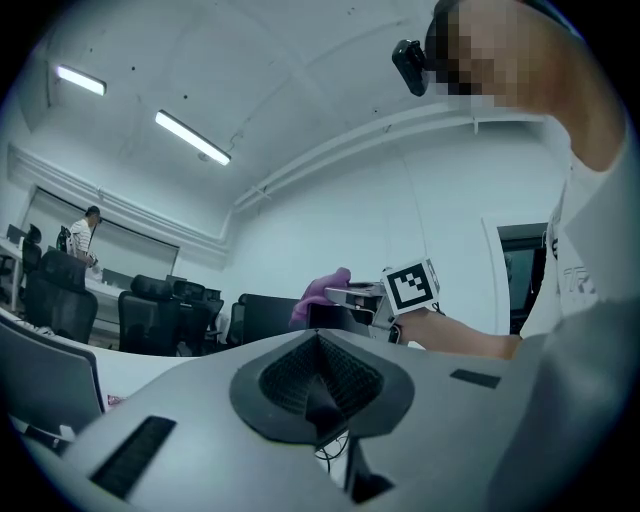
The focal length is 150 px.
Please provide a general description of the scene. The photo shows an office-like room with white walls, seen through a wide-angle lens. Several dark office chairs stand among desks on the left, where a person in a striped top is standing in the background. In the foreground on the right, another person in a white shirt, whose face is pixelated, extends an arm fitted with a device.
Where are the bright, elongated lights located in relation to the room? The bright, elongated lights are on the ceiling of the room.
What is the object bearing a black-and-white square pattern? It is a white cube-shaped block with a printed fiducial marker on its face.
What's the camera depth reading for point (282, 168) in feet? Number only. 6.2
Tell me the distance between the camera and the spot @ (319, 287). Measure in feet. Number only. 1.0
